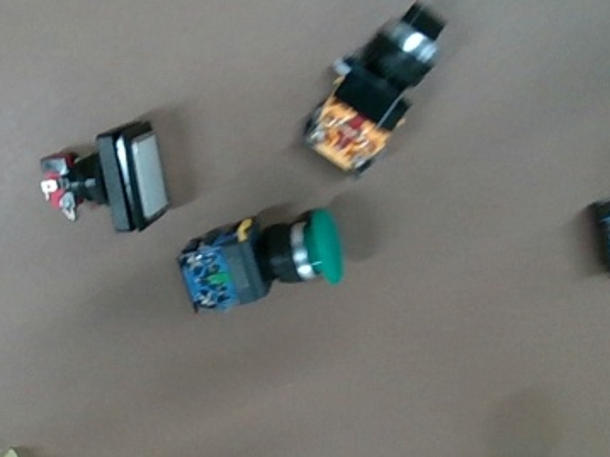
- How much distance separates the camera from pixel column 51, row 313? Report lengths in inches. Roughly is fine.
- It's about 15 inches away.
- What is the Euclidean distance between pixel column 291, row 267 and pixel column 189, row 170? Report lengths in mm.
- Estimated: 74 millimeters.
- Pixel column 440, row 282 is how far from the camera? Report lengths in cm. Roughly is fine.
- I'd estimate 35 centimeters.
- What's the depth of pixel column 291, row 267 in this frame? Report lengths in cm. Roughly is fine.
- Somewhere near 32 centimeters.
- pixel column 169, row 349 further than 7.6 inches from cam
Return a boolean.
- true
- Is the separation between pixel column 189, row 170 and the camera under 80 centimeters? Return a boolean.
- true
